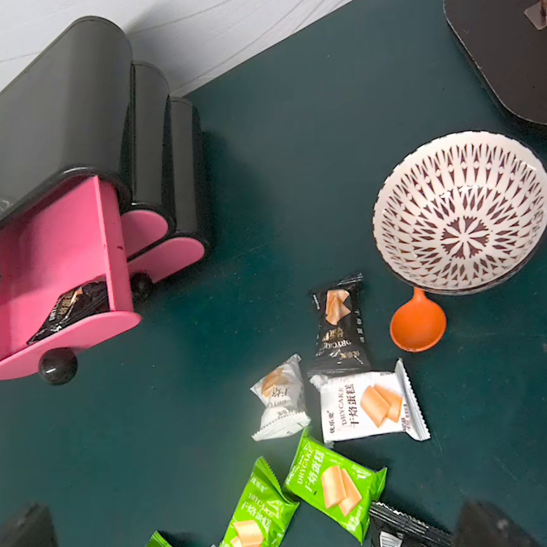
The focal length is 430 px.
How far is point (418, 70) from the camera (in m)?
0.424
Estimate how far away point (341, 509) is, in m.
0.320
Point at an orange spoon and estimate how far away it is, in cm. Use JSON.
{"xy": [417, 324], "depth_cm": 33.9}
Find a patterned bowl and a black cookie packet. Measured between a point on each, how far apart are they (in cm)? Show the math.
Patterned bowl: at (464, 199), depth: about 33.7 cm
Black cookie packet: at (341, 356), depth: about 36.5 cm
Offset in the image plane: about 14.9 cm
Depth offset = 36.5 - 33.7 = 2.8 cm
Straight-line distance = sqrt(offset in the image plane^2 + depth offset^2) = sqrt(14.9^2 + 2.8^2) = 15.2 cm
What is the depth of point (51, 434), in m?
0.529
